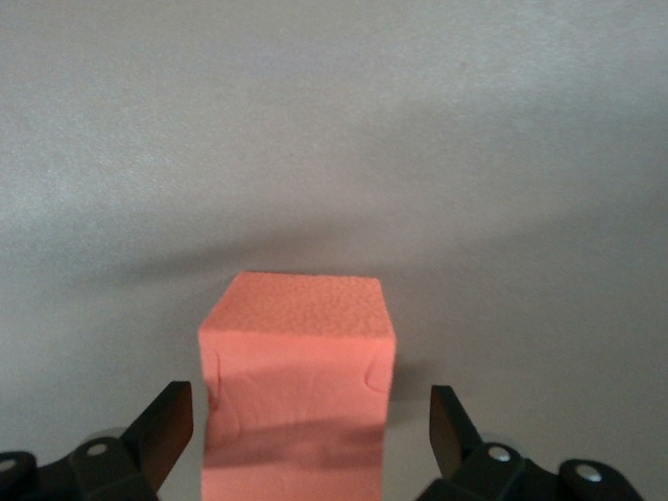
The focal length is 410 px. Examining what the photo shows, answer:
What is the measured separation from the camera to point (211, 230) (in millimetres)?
166

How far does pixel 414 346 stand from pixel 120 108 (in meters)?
0.15

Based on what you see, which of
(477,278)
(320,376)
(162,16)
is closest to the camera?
(320,376)

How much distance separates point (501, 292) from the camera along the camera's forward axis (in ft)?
0.57

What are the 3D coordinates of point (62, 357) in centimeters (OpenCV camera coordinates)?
(-12.3, 4.6, 17.9)

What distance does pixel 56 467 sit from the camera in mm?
105

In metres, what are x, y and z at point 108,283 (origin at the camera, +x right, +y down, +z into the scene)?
(-0.097, 0.012, 0.171)

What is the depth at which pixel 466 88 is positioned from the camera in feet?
0.51

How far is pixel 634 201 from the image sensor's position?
16.5cm

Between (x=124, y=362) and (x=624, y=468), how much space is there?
243mm

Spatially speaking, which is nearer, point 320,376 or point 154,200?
point 320,376

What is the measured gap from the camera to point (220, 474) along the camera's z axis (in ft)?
0.41

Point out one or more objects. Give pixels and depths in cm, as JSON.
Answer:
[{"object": "orange block", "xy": [297, 397], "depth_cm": 12.0}]

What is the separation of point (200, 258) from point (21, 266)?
0.08 meters

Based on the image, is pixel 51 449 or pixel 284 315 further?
pixel 51 449

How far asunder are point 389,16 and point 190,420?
16.7 centimetres

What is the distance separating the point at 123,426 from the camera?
187 millimetres

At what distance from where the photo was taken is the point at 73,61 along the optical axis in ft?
0.49
